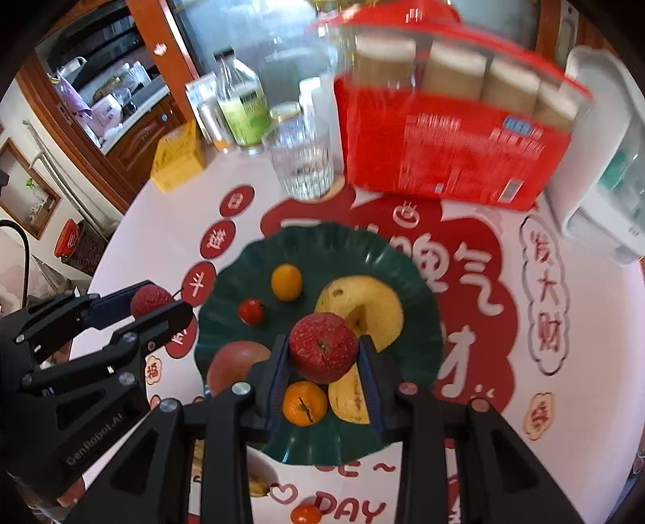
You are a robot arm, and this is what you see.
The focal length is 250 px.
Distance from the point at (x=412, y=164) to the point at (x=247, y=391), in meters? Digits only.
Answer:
0.261
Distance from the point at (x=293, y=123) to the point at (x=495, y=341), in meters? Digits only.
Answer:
0.400
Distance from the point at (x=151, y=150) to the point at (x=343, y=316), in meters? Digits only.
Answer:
1.432
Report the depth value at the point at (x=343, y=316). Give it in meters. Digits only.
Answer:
0.185
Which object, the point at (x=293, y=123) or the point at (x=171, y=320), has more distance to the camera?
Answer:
point at (x=293, y=123)
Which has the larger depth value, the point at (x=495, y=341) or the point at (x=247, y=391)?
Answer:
point at (x=495, y=341)
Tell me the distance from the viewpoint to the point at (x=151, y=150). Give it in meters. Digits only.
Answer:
0.971
